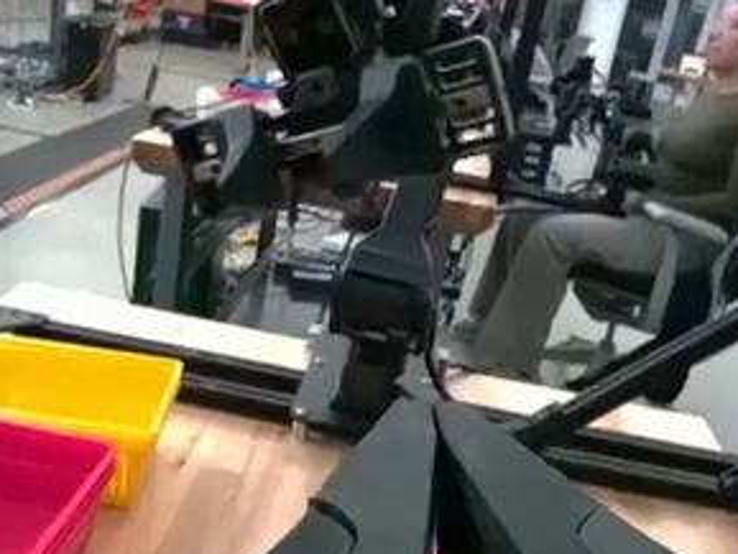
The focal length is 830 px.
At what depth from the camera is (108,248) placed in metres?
3.491

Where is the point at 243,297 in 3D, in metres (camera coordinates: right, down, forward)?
(-0.421, 0.070, 2.788)

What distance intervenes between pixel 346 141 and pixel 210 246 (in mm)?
2046

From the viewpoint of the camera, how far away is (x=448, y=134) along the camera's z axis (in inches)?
17.70

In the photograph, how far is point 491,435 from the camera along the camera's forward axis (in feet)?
0.301

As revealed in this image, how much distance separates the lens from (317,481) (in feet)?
2.222

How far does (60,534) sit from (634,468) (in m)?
0.506

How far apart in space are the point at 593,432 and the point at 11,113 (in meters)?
5.164

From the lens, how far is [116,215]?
3.863 m

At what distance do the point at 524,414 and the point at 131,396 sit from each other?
1.198ft

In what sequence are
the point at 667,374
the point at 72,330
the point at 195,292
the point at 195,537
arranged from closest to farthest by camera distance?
1. the point at 195,537
2. the point at 667,374
3. the point at 72,330
4. the point at 195,292

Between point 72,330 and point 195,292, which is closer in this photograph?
point 72,330

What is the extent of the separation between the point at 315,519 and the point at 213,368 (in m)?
0.740

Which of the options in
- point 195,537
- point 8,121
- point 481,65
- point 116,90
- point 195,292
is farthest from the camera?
point 116,90

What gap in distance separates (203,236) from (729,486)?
176.6cm

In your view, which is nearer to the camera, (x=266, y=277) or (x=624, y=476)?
(x=624, y=476)

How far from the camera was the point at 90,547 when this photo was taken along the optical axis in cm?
55.5

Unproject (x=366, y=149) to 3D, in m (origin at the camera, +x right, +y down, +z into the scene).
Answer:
(-0.001, -0.065, 0.423)

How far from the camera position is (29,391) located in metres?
0.651

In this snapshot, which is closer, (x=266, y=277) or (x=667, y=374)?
(x=667, y=374)

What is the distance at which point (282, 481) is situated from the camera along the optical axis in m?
0.668

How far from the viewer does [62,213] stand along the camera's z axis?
12.441 ft

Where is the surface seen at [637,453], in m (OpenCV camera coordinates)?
(0.250, 0.165, 0.768)
